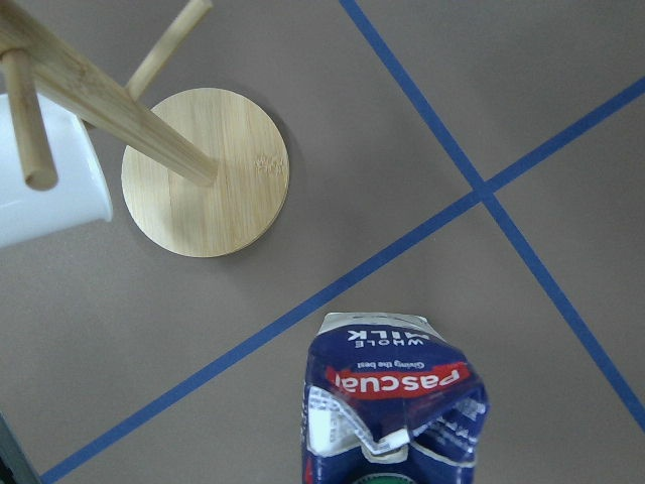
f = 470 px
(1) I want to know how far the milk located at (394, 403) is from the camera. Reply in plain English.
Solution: 6.5 inches.
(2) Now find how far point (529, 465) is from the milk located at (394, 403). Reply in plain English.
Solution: Approximately 8.8 inches.
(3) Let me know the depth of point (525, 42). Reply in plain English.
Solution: The camera is 13.6 inches from point (525, 42).
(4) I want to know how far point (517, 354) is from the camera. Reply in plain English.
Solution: The depth is 13.1 inches.
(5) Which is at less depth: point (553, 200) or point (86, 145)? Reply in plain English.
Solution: It's point (86, 145).
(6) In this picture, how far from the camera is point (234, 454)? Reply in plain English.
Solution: Depth: 13.5 inches.
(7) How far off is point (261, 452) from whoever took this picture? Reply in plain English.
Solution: 13.4 inches.
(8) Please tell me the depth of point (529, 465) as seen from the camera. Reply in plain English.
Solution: 12.9 inches, roughly.
